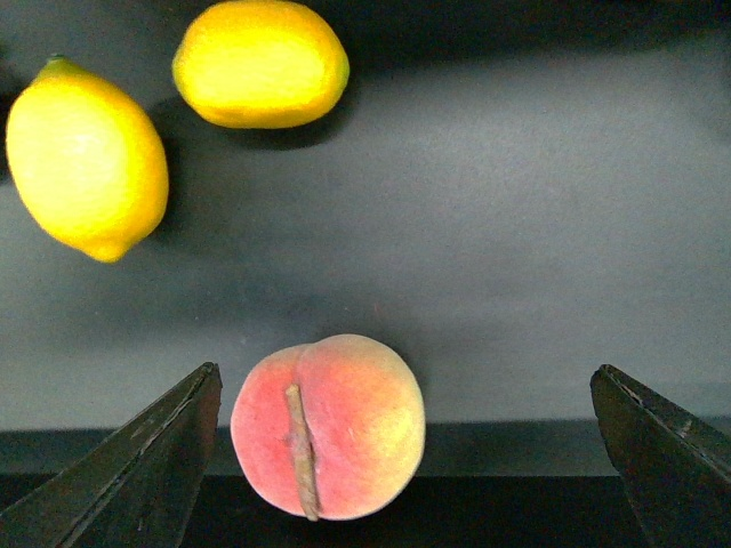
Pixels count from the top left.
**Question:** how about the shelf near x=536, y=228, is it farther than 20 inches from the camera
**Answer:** No.

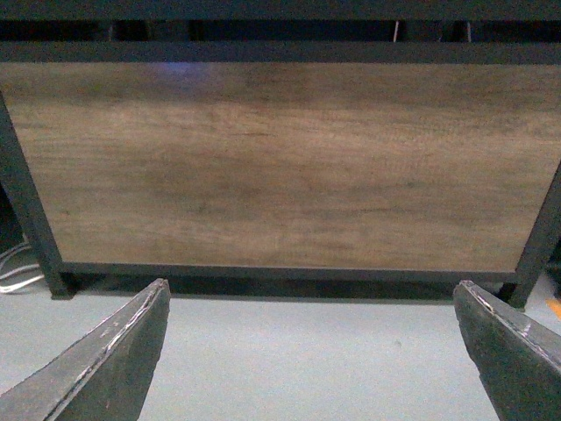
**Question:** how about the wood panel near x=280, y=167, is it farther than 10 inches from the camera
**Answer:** Yes.

